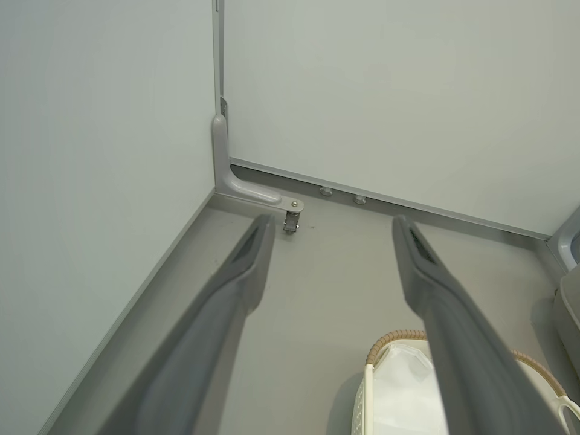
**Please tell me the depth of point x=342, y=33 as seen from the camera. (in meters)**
0.513

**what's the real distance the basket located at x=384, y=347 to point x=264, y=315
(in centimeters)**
22.8

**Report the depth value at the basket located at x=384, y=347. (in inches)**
15.0

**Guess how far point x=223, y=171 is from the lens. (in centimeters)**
61.7

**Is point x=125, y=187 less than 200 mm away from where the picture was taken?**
no

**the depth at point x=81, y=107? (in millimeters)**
272

